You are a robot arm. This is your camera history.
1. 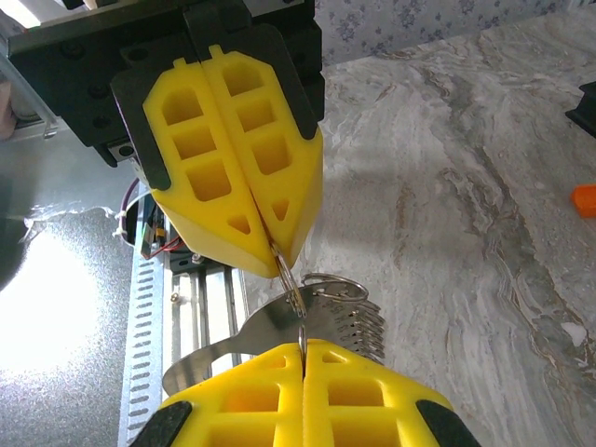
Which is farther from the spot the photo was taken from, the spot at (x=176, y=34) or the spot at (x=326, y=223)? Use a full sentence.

Between the spot at (x=176, y=34) and the spot at (x=326, y=223), the greater distance from the camera belongs to the spot at (x=326, y=223).

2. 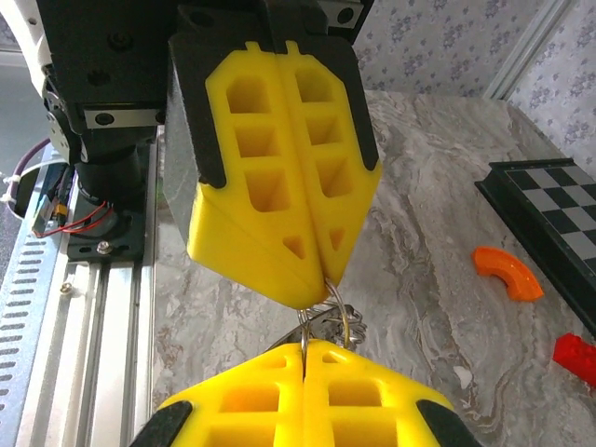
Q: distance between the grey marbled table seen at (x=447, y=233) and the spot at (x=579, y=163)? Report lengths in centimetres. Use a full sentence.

The grey marbled table seen at (x=447, y=233) and the spot at (x=579, y=163) are 40.4 cm apart.

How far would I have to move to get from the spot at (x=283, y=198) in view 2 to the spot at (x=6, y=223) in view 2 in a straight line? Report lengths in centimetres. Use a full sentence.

The estimated distance from the spot at (x=6, y=223) in view 2 to the spot at (x=283, y=198) in view 2 is 40.7 cm.

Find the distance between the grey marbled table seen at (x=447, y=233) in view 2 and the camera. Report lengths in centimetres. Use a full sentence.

Looking through the camera, the grey marbled table seen at (x=447, y=233) in view 2 is about 48.6 cm away.

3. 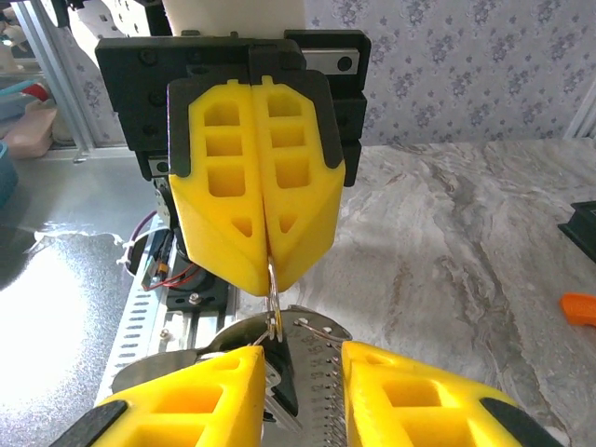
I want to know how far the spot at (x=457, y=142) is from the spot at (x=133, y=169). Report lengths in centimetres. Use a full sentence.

The spot at (x=457, y=142) and the spot at (x=133, y=169) sit about 61.4 cm from each other.

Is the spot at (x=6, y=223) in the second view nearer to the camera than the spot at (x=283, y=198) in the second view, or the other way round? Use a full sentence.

In the depth comparison of the spot at (x=283, y=198) in the second view and the spot at (x=6, y=223) in the second view, the closer one is the spot at (x=283, y=198) in the second view.

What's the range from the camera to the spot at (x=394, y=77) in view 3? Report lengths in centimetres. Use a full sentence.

The spot at (x=394, y=77) in view 3 lies at roughly 67.8 cm from the camera.

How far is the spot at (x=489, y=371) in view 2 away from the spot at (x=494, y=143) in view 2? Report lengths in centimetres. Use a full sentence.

The distance of the spot at (x=489, y=371) in view 2 from the spot at (x=494, y=143) in view 2 is about 44.6 cm.

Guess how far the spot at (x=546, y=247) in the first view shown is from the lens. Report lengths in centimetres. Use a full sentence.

The camera is separated from the spot at (x=546, y=247) in the first view shown by 37.9 cm.

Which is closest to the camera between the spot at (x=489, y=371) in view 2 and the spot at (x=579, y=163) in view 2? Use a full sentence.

Weighing the spot at (x=489, y=371) in view 2 against the spot at (x=579, y=163) in view 2 for camera distance, the nearer is the spot at (x=489, y=371) in view 2.

